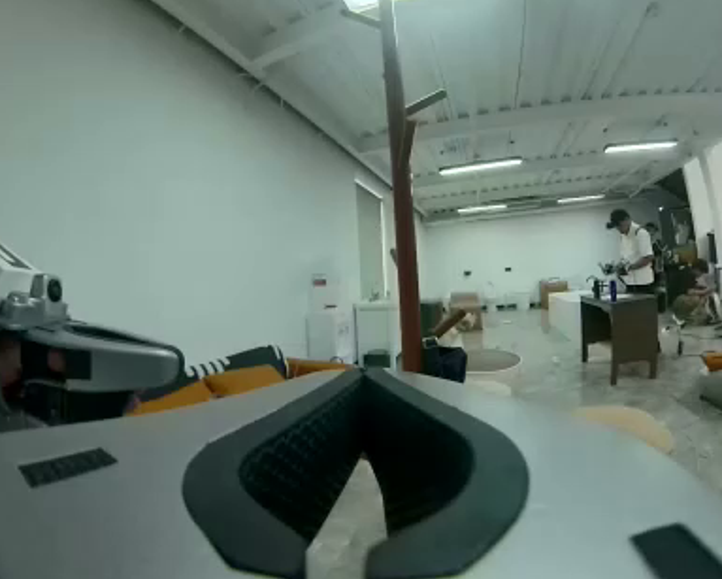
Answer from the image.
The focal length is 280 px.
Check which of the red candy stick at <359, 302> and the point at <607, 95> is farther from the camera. There isn't a red candy stick in this view.
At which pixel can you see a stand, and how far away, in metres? <398, 193>, 0.42 m
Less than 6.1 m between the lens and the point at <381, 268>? Yes
